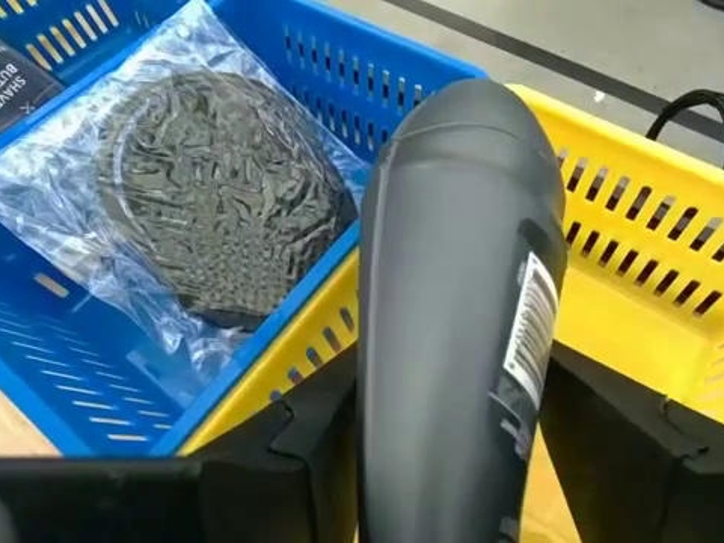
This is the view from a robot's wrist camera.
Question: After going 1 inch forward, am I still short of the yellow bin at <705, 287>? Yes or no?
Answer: Yes.

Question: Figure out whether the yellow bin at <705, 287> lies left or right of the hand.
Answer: Right for the yellow bin at <705, 287>.

